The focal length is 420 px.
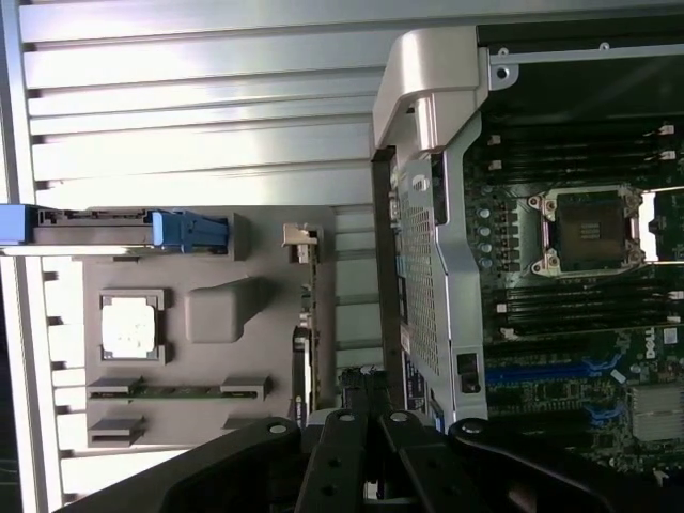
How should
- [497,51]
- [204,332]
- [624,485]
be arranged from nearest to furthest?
[624,485] < [497,51] < [204,332]

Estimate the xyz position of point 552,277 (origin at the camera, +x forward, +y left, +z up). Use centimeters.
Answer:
(35.3, -17.8, -1.3)

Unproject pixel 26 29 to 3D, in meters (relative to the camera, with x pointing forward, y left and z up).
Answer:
(0.365, 0.276, 0.204)

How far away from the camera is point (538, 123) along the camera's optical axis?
34.5 cm

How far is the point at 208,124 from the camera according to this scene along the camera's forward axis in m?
0.367

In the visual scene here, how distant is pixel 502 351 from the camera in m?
0.352

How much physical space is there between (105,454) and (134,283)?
0.524ft

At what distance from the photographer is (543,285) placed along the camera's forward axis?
35.3cm

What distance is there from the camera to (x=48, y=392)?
1.221ft

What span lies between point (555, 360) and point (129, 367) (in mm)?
365

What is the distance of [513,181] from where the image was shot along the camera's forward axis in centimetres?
35.0

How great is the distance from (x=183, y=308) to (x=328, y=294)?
0.127 metres

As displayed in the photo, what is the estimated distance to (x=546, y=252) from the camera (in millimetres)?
351

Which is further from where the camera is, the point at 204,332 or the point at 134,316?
the point at 134,316

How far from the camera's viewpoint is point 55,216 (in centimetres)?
21.4

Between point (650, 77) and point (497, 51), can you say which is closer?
point (497, 51)

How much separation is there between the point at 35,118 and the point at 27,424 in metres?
0.273

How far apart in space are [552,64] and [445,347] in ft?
0.497

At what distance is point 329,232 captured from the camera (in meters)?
0.366

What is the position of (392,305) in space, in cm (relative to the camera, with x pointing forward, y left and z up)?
(35.6, -4.4, -3.7)

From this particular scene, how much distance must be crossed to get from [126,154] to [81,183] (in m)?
0.048

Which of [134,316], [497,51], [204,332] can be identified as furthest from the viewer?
[134,316]

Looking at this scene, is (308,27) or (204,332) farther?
(308,27)
